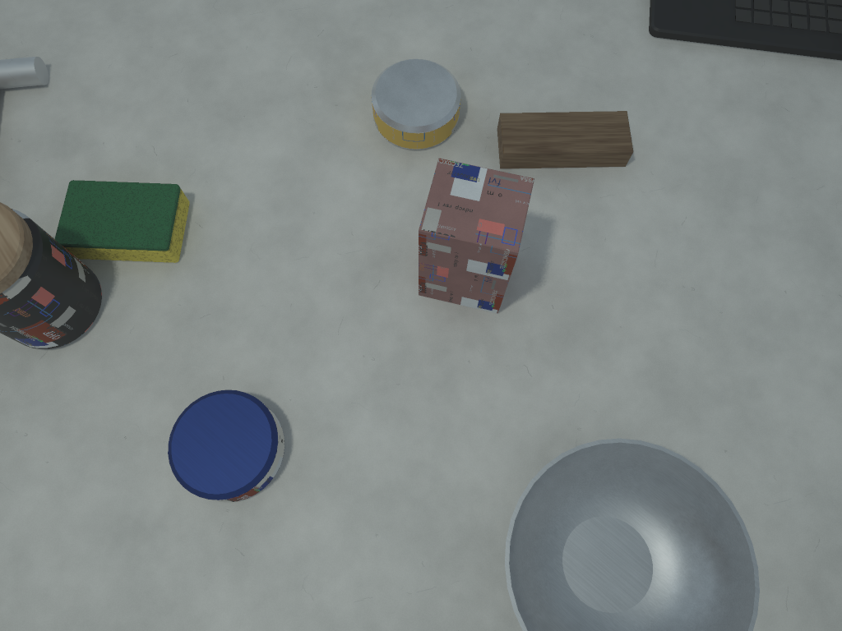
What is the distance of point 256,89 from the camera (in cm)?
65.1

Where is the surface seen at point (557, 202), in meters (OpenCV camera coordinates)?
(0.128, -0.107, 0.608)

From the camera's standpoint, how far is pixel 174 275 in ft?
1.909

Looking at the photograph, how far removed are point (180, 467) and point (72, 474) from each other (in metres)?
0.105

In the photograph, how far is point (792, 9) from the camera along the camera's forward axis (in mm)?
671

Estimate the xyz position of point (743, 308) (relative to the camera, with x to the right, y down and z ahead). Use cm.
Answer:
(28.7, -0.6, 57.3)

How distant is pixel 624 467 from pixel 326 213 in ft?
1.122

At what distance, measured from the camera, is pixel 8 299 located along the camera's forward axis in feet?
1.525

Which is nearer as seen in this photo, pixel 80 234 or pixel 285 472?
pixel 285 472

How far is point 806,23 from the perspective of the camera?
0.665 meters

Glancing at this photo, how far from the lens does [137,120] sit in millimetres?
638

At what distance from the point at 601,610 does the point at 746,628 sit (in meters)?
0.099

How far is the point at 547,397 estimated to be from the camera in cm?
54.5

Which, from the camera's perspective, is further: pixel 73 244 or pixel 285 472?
pixel 73 244

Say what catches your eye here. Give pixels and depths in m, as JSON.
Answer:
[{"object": "sponge", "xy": [123, 221], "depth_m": 0.565}, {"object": "block", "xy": [564, 140], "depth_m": 0.601}]

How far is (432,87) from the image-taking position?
61.0 cm

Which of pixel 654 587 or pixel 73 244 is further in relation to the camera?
pixel 73 244

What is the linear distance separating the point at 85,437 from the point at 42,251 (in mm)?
158
